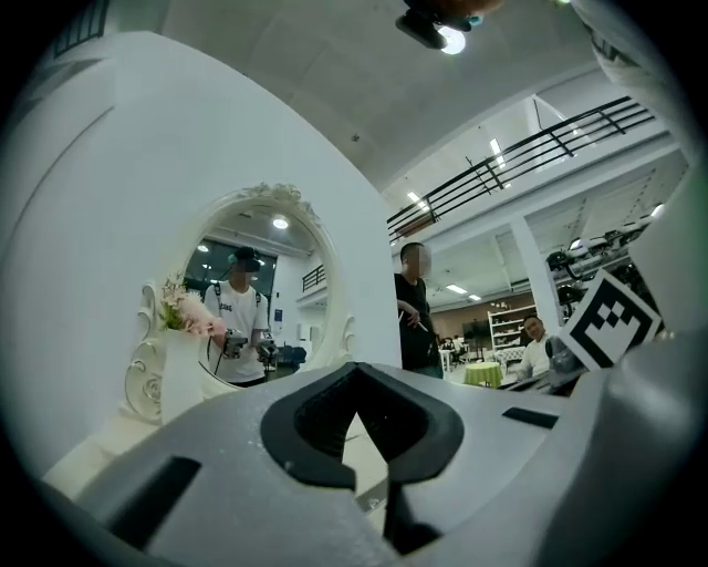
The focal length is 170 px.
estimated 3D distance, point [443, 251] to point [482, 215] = 0.83 meters.
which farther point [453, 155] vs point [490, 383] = Point [453, 155].
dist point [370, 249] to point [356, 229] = 0.12 meters.
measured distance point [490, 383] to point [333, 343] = 2.89 meters.
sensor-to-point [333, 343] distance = 0.51 meters.
